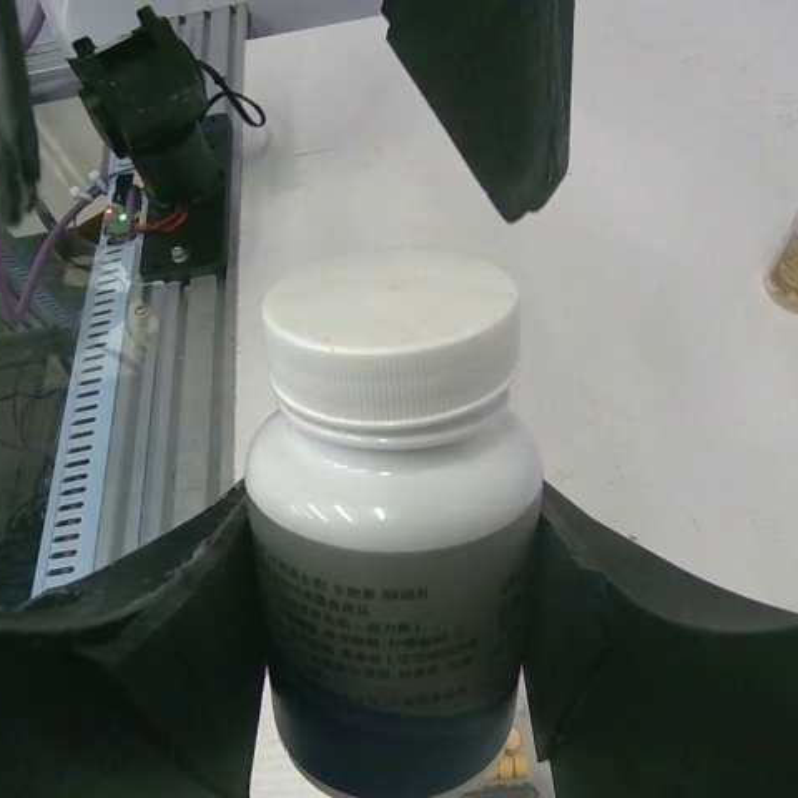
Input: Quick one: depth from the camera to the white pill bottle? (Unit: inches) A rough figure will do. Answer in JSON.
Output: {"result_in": 4}
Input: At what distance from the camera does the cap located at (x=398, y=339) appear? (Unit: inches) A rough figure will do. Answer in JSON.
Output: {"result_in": 3}
